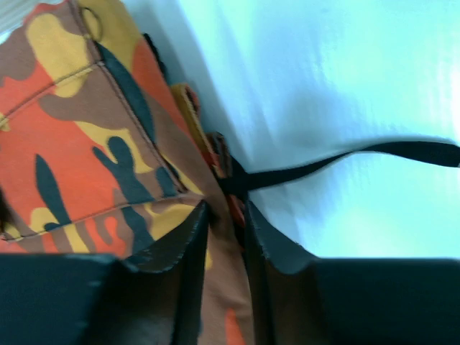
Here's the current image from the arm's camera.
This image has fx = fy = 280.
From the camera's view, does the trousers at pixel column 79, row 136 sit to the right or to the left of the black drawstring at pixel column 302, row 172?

left

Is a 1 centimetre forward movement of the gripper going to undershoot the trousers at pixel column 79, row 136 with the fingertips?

yes

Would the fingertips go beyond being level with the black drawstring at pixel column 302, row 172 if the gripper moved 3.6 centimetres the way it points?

yes

